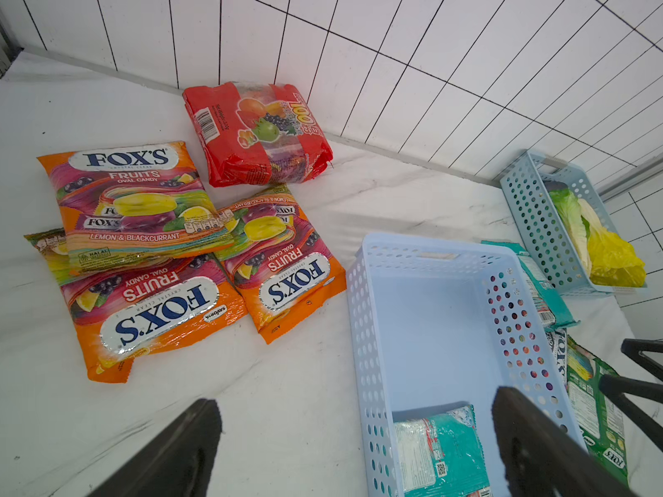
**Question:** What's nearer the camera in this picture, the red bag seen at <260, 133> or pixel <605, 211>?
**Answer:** red bag seen at <260, 133>

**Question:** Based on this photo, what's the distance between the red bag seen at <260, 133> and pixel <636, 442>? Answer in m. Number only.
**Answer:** 0.787

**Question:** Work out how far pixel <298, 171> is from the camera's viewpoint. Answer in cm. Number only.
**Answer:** 37.6

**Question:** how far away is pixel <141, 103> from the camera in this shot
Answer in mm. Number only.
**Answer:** 382

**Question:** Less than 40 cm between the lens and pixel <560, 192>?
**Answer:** No.

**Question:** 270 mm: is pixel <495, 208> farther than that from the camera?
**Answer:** Yes.

